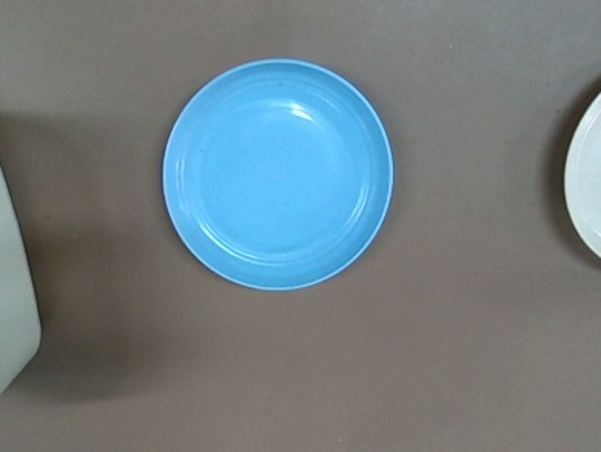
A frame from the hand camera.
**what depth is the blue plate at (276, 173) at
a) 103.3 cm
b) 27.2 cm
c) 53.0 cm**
c

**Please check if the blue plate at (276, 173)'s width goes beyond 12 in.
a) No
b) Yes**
a

